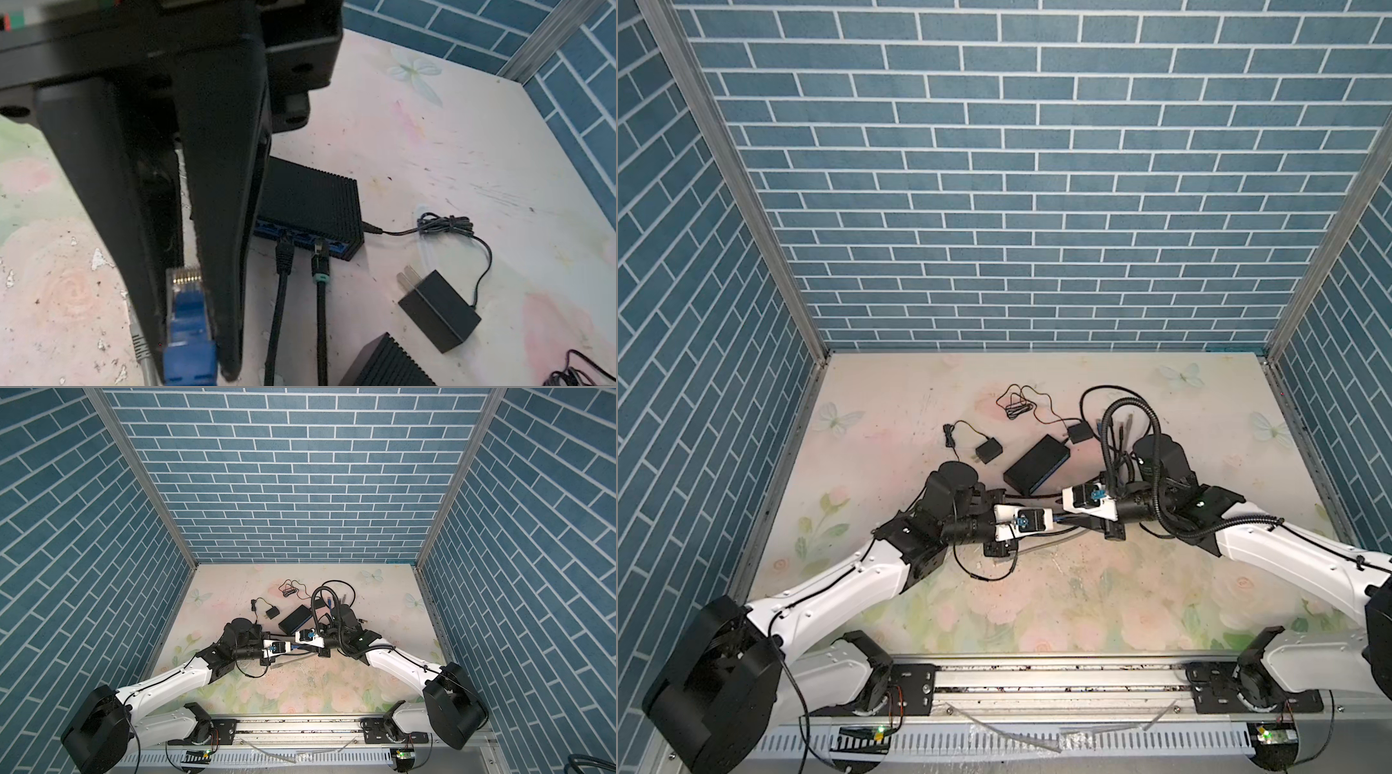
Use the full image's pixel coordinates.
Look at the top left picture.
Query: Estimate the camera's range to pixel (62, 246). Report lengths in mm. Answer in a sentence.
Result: Pixel (62, 246) appears at a camera distance of 255 millimeters.
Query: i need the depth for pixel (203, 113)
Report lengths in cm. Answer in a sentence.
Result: In camera coordinates, pixel (203, 113) has a depth of 9.3 centimeters.
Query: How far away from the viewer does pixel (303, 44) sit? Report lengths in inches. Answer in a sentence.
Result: The depth of pixel (303, 44) is 4.4 inches.
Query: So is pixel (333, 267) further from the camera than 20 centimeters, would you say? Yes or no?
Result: Yes
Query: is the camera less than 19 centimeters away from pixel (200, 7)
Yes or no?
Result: Yes
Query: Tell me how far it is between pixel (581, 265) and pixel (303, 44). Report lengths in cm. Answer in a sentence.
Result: Taking depth into account, pixel (581, 265) and pixel (303, 44) are 49.9 centimeters apart.
